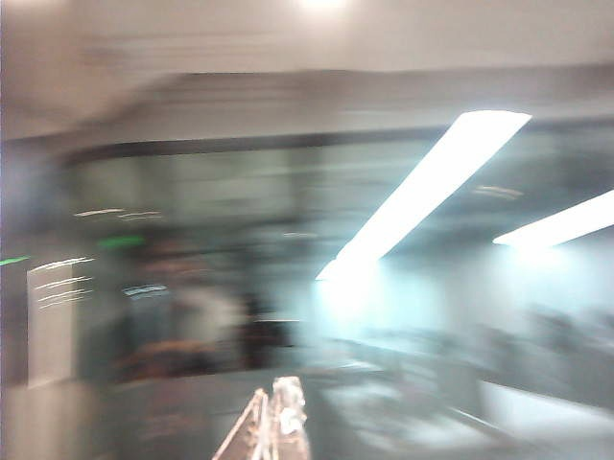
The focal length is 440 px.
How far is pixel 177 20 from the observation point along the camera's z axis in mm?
1820

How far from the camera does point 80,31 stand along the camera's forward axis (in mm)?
1768
